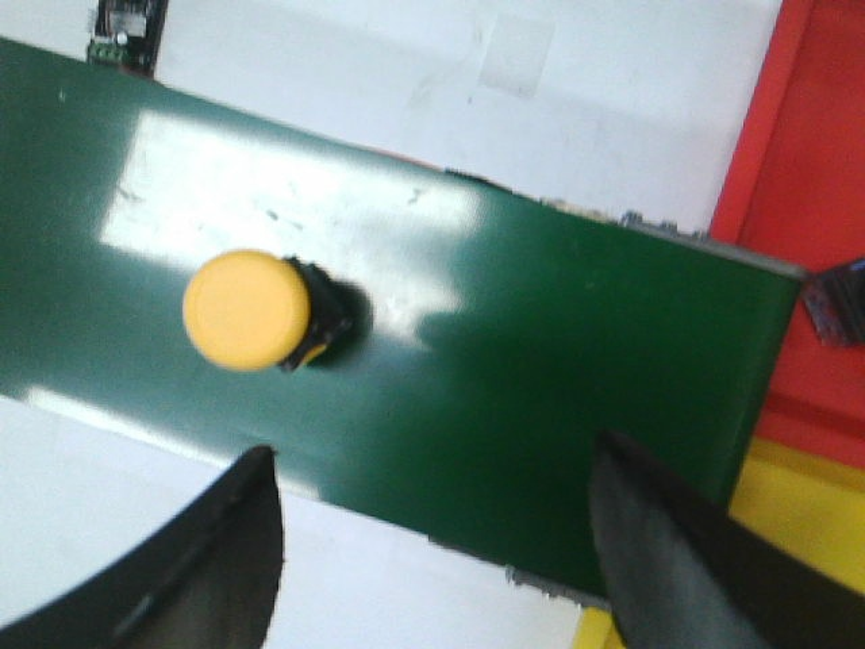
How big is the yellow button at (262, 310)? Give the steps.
True size ≈ 4.1 cm
Edge pixels: (184, 310), (310, 310)
Size in the image = 310 - 184 = 126 px
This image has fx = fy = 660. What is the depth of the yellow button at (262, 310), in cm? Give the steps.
Depth = focal length · true size / size in the image = 660 · 4.1 / 126 = 21.5 cm
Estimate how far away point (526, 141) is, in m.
0.334
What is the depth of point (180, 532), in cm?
8.6
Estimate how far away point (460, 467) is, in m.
0.263
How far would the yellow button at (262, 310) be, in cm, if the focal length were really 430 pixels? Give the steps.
Depth = focal length · true size / size in the image = 430 · 4.1 / 126 = 14.0 cm
